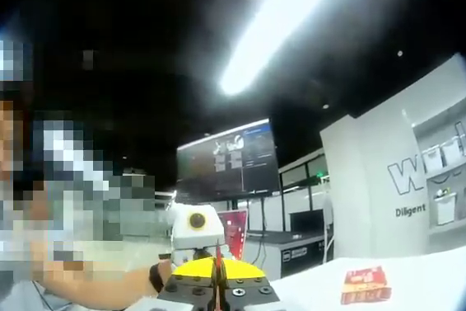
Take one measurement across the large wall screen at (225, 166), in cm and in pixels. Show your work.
Actual span ≈ 34.6 cm
Endpoints: (219, 132), (232, 198)
Apparent span = √((232 − 219)² + (198 − 132)²) = 67 px
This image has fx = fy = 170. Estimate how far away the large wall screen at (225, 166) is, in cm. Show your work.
Distance = focal length × actual span ÷ apparent span = 170 × 34.6 ÷ 67 = 87.8 cm
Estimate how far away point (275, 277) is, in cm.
204.7
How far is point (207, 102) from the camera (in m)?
2.366
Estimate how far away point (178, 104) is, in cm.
239.2
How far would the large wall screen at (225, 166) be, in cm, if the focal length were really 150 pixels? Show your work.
Distance = focal length × actual span ÷ apparent span = 150 × 34.6 ÷ 67 = 77.5 cm
